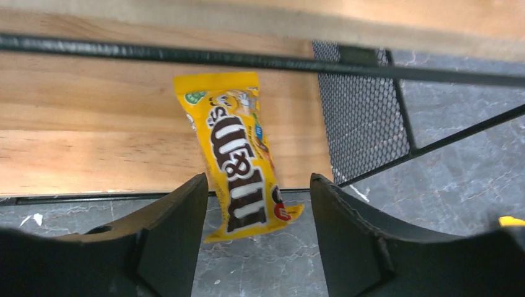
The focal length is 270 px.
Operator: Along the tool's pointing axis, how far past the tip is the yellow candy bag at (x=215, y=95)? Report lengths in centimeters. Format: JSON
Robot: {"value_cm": 6.2}
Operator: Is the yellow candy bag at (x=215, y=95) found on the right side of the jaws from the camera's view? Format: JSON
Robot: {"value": false}
